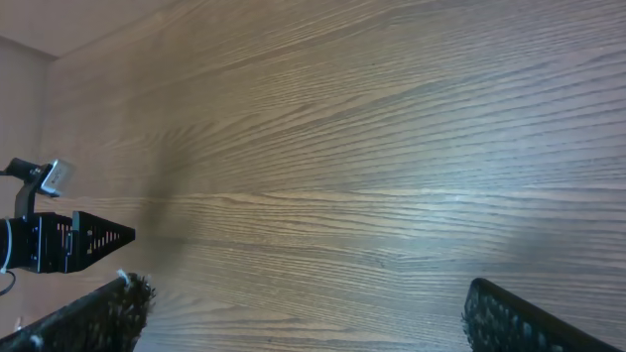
- depth order point x=457, y=230 vs point x=107, y=216 - farther: point x=107, y=216
- depth at point x=418, y=127: 36.2 centimetres
- Distance (point x=501, y=211, point x=107, y=216): 70.0 centimetres
- camera-nearest of point x=378, y=37 and point x=603, y=73: point x=603, y=73
- point x=495, y=196 depth value: 31.8 centimetres
- viewer distance to point x=501, y=211: 31.4 centimetres
- distance between point x=457, y=230 and point x=603, y=73: 18.9 centimetres
- range point x=378, y=37 to point x=418, y=127: 12.7 centimetres
